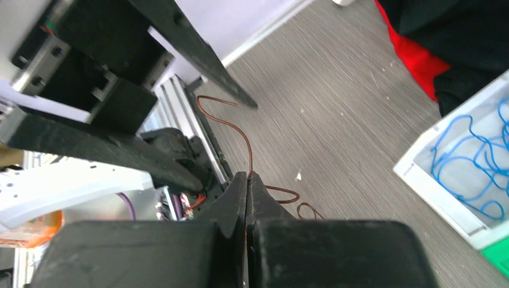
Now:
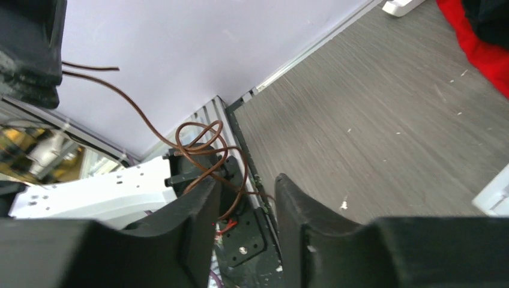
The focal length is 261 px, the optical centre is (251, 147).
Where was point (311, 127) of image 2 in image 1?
[269, 108]
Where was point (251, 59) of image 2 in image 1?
[208, 38]
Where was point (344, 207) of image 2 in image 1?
[299, 178]
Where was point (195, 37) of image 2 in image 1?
hidden
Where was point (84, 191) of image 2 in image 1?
[56, 180]
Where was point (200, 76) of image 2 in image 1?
hidden
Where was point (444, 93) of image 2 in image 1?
[377, 80]
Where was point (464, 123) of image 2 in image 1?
[391, 106]
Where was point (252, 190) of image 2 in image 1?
[217, 167]
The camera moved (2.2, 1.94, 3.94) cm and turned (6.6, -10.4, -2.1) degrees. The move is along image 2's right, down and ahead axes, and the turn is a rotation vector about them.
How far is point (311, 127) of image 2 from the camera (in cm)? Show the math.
In image 1: (269, 108)
Lens distortion: small
Corrected for the turn = (269, 108) rotated by (-6.6, 10.4, 2.1) degrees = (318, 139)
Parallax in y = 139 − 127 = 12 px
Pixels from centre = 139 − 147 = -8 px
Depth = (focal length × move down − pixels from centre × move ahead) ÷ parallax = (261 × 1.94 − (-8) × 3.94) ÷ 12 = (506.34 − (-31.52)) ÷ 12 = 537.86 ÷ 12 = 44.8 cm
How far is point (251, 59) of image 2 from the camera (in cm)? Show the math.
In image 1: (208, 38)
Lens distortion: small
Corrected for the turn = (208, 38) rotated by (-6.6, 10.4, 2.1) degrees = (260, 72)
Parallax in y = 72 − 59 = 13 px
Pixels from centre = 72 − 147 = -75 px
Depth = (focal length × move down − pixels from centre × move ahead) ÷ parallax = (261 × 1.94 − (-75) × 3.94) ÷ 13 = (506.34 − (-295.5)) ÷ 13 = 801.84 ÷ 13 = 61.7 cm
